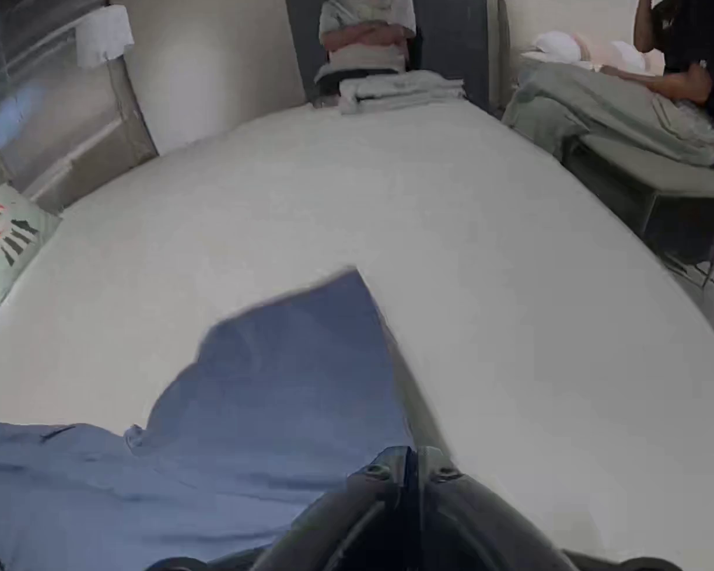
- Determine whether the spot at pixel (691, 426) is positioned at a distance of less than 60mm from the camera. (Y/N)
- N
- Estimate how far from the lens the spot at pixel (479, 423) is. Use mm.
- The range from the camera to the spot at pixel (479, 423) is 182mm.
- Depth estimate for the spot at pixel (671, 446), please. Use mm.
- Measured from the camera, the spot at pixel (671, 446) is 126mm away.
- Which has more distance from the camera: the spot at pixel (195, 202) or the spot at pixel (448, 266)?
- When the spot at pixel (448, 266) and the spot at pixel (195, 202) are compared by camera distance, the farther is the spot at pixel (195, 202).
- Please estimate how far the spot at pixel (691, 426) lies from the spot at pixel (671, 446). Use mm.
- The spot at pixel (691, 426) and the spot at pixel (671, 446) sit about 26mm from each other.
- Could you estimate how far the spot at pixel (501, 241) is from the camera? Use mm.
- From where the picture was taken, the spot at pixel (501, 241) is about 298mm away.
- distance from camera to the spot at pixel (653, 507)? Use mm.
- The spot at pixel (653, 507) appears at a camera distance of 107mm.
